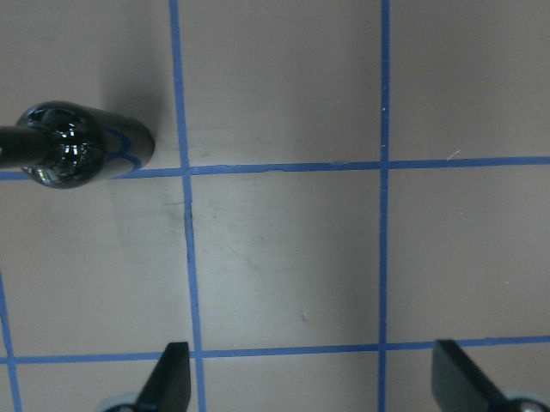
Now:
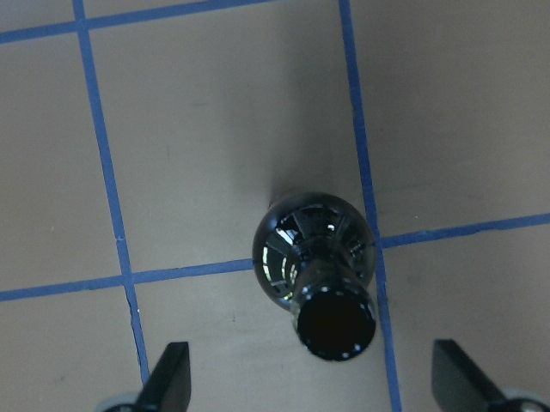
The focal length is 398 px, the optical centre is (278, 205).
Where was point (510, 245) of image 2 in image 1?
[291, 185]
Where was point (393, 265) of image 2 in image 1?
[198, 189]
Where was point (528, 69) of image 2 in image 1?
[315, 45]
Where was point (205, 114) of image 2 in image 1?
[53, 48]
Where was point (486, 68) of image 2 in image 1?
[282, 40]
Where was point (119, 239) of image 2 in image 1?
out of view
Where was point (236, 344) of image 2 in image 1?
[69, 238]
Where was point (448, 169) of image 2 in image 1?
[246, 118]
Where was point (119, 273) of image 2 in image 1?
out of view
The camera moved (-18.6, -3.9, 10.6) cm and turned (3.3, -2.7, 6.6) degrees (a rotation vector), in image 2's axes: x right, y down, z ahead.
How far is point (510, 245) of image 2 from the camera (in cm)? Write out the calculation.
In image 1: (291, 185)
Lens distortion: small
Corrected for the turn = (291, 185) rotated by (-3.3, 2.7, -6.6) degrees = (309, 205)
Shift in x = 309 - 510 = -201 px
Pixels from centre = 309 - 278 = 31 px
Depth = (focal length · move right - pixels from centre · move ahead) / shift = (398 · (-18.6) - 31 · 10.6) / (-201) = (-7402.8 - 328.6) / (-201) = -7731.4 / (-201) = 38.5 cm
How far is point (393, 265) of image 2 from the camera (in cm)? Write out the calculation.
In image 1: (198, 189)
Lens distortion: small
Corrected for the turn = (198, 189) rotated by (-3.3, 2.7, -6.6) degrees = (217, 220)
Shift in x = 217 - 393 = -176 px
Pixels from centre = 217 - 278 = -61 px
Depth = (focal length · move right - pixels from centre · move ahead) / shift = (398 · (-18.6) - (-61) · 10.6) / (-176) = (-7402.8 - (-646.6)) / (-176) = -6756.2 / (-176) = 38.4 cm
